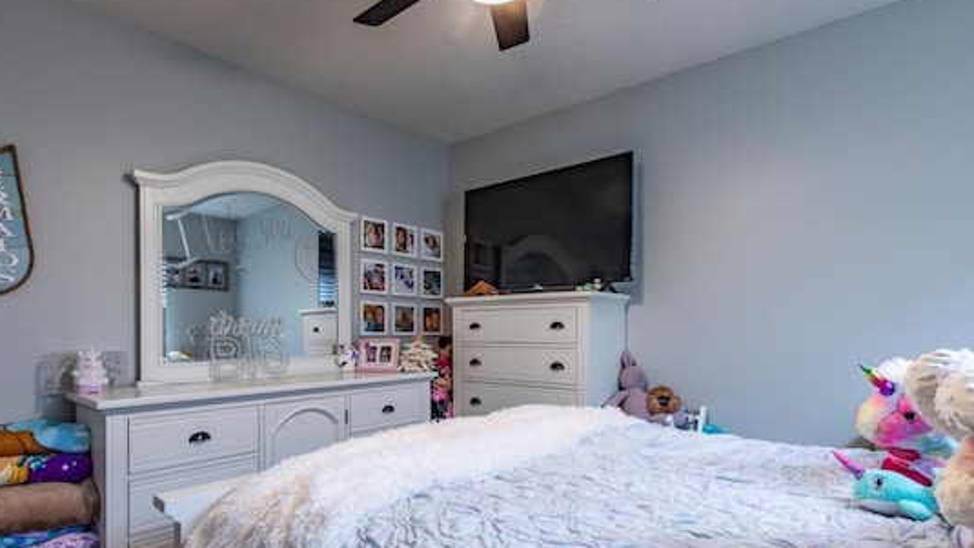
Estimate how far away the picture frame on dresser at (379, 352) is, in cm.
305.1
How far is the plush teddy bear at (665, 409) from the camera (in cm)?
265.2
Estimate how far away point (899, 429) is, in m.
1.291
